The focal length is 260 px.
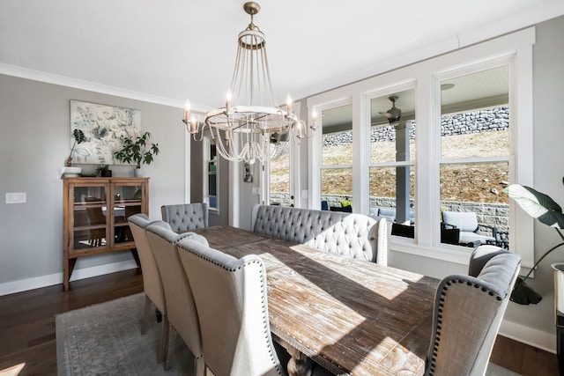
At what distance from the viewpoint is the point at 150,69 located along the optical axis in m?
3.05

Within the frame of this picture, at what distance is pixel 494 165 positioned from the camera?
2334mm

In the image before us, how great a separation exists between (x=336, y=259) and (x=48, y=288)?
3.55 metres

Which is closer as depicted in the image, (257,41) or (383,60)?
(257,41)

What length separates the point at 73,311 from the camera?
2.61 m

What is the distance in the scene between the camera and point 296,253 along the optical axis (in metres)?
2.18

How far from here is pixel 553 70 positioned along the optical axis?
6.57 feet

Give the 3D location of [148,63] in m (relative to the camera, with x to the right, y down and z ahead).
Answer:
(-1.48, -1.38, 2.91)

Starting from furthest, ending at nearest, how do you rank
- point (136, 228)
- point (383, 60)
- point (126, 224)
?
point (126, 224) > point (383, 60) > point (136, 228)

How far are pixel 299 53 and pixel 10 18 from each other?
246 cm

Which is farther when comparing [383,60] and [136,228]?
[383,60]

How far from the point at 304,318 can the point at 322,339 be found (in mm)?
166

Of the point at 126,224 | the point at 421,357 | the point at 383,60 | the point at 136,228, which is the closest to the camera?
the point at 421,357

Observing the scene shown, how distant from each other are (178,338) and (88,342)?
0.68 m

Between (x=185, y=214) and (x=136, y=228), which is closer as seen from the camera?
(x=136, y=228)

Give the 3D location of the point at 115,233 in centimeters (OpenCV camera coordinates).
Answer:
(-221, 61, 349)

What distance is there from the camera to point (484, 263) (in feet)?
3.69

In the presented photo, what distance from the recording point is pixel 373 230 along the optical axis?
2.30m

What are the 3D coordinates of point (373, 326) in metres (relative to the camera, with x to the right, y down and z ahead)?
(0.37, 0.57, 1.07)

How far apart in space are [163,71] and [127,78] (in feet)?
1.96

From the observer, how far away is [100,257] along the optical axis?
3691 millimetres

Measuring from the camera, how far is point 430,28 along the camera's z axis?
2.29 meters

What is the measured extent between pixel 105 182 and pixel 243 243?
2.16 metres
